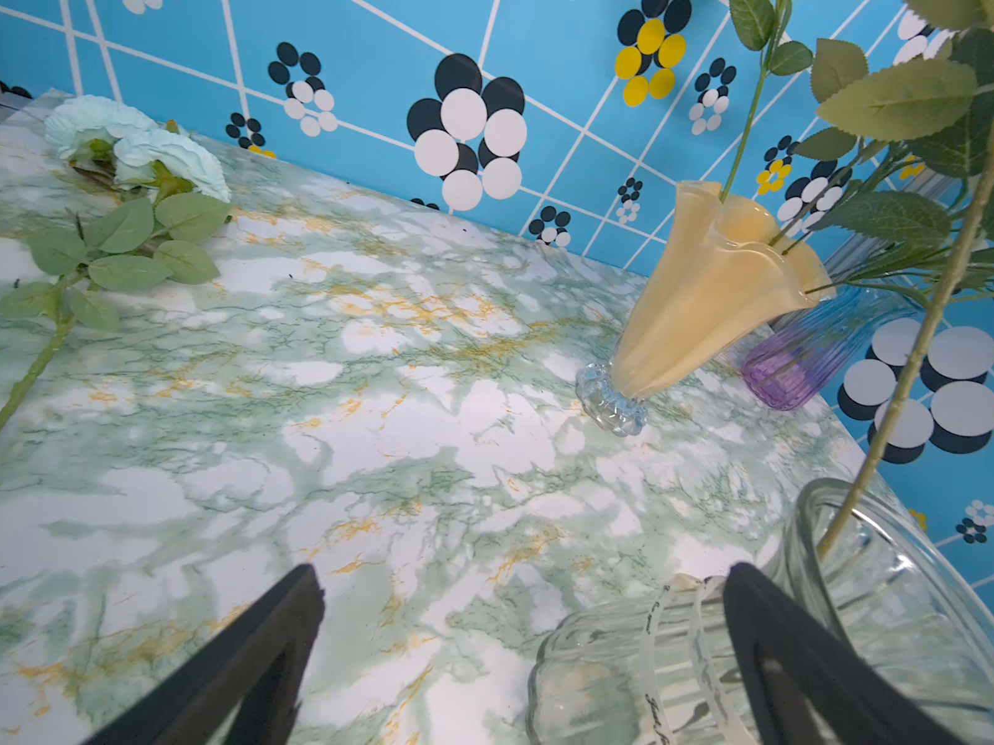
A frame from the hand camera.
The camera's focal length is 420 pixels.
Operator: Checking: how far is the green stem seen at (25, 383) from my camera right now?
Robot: The depth is 24.2 centimetres.
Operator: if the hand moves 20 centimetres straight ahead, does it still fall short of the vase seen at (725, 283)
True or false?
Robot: True
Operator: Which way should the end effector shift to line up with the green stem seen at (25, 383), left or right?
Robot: Easy: left.
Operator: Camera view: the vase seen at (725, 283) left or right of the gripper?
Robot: Right, no doubt.
